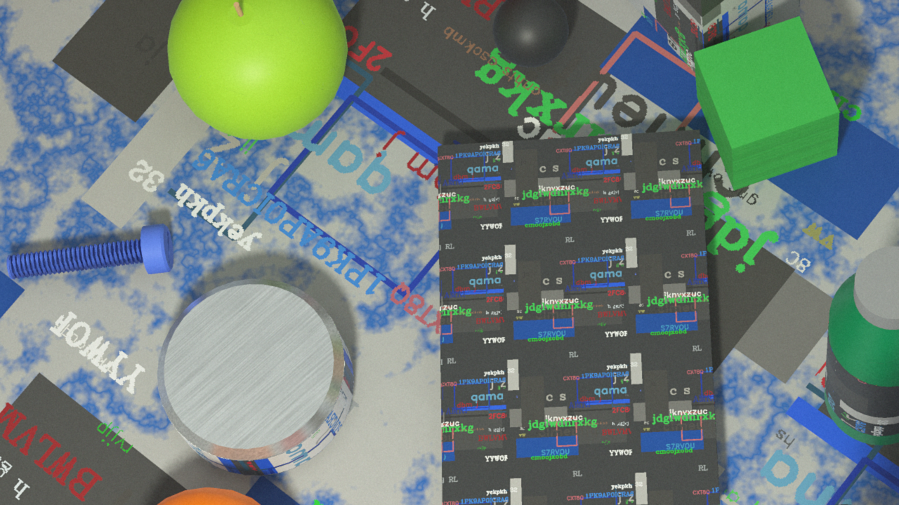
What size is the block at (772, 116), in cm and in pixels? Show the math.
Physical size ≈ 6.9 cm
Opposite edges: (744, 35), (791, 170)
Size in the image = √((791 - 744)² + (170 - 35)²) = 143 px
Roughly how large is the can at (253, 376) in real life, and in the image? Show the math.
Physical size ≈ 8.8 cm
Opposite edges: (211, 290), (298, 465)
Size in the image = √((298 - 211)² + (465 - 290)²) = 195 px
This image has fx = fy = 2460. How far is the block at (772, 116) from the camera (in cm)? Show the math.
Distance from the camera = focal length × physical size / size in the image = 2460 × 6.9 / 143 = 118.7 cm
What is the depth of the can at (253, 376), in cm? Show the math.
Distance from the camera = focal length × physical size / size in the image = 2460 × 8.8 / 195 = 111.0 cm
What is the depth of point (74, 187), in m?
1.176
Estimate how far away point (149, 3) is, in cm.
120.5
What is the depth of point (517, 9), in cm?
114.0
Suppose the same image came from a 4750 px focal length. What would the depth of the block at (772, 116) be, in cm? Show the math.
Distance from the camera = focal length × physical size / size in the image = 4750 × 6.9 / 143 = 229.2 cm
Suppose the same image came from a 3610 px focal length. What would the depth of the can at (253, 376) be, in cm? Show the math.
Distance from the camera = focal length × physical size / size in the image = 3610 × 8.8 / 195 = 162.9 cm
